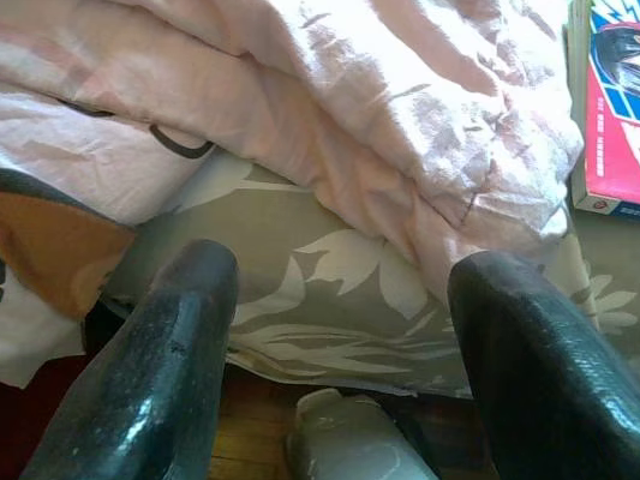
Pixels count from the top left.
Straight-line distance, the pink blanket seen at (380,88) to the spot at (368,69)?
Answer: 0.01 m
How do the spot at (46,335) and the pink blanket seen at (380,88) compare, which is closer to the camera?
Answer: The pink blanket seen at (380,88)
Looking at this photo, what's the depth of the spot at (51,324)?
Answer: 0.24 m
Between the spot at (573,264) and the spot at (51,324), how far is it?
Answer: 0.27 m
What is the direct line distance between the spot at (598,259) and the spot at (46,335)?
Answer: 0.28 m
Estimate how far the spot at (431,28) lies from the spot at (401,93) in the physical scene.
Answer: 0.04 m
Could you check if the spot at (598,259) is closer to the camera than 0.6 m?
Answer: Yes
